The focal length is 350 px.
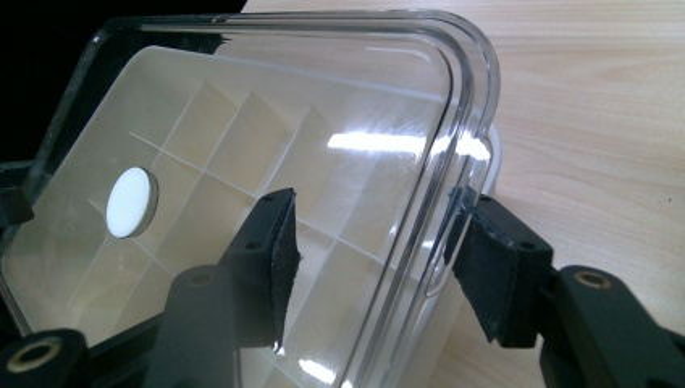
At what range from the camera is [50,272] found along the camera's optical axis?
0.831 ft

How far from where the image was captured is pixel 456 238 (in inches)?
3.59

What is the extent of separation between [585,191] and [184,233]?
0.758ft

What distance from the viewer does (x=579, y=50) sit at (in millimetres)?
199

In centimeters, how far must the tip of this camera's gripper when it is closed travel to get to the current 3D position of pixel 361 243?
5.7

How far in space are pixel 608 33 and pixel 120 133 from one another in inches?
13.48

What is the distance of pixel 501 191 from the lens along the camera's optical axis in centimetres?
19.1

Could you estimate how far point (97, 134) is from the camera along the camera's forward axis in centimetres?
27.4

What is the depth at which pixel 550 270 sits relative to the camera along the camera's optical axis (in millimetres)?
70

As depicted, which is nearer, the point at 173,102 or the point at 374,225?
the point at 374,225

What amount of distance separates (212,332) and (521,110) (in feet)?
0.671

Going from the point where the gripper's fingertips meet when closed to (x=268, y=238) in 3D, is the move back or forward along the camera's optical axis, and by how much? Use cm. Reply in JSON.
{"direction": "back", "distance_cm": 3.6}

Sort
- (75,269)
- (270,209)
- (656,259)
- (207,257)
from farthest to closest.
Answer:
1. (75,269)
2. (207,257)
3. (656,259)
4. (270,209)

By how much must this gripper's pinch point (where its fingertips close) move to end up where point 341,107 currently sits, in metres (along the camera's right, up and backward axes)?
(-0.009, 0.052, -0.076)

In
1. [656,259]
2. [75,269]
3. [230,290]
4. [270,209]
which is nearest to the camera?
[230,290]

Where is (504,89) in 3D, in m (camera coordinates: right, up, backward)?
(0.099, 0.062, -0.211)

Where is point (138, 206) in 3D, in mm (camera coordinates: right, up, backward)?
(-146, -10, -250)

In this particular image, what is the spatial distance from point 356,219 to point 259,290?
10.4 centimetres

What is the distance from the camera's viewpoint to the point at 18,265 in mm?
247

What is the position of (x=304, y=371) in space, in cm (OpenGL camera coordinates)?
(-1.7, -8.1, -15.8)

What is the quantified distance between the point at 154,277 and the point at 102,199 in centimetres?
10.6

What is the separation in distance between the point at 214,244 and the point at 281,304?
6.63 inches

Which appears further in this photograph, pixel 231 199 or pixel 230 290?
pixel 231 199

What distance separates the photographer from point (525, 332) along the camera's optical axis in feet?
0.243

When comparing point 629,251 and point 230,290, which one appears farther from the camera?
point 629,251

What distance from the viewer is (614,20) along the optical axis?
0.196 meters

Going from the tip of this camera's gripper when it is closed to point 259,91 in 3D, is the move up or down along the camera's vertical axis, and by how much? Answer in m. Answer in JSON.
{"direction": "up", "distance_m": 0.073}
